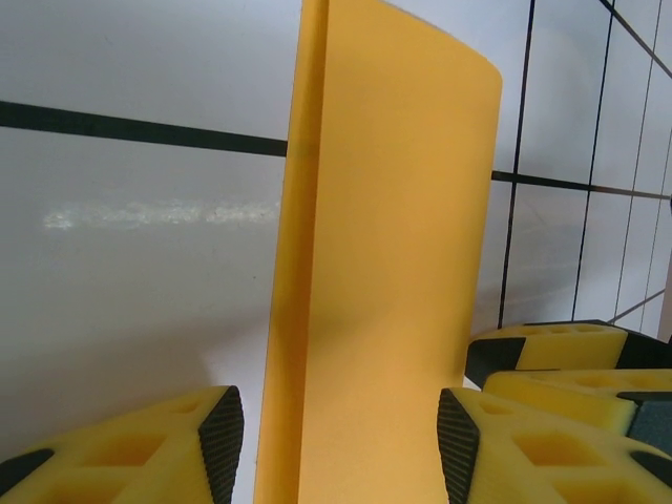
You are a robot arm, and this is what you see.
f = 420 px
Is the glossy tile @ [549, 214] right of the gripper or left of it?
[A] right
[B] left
[A]

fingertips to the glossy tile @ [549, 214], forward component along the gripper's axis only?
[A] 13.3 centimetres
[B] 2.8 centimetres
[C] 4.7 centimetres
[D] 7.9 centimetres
[A]

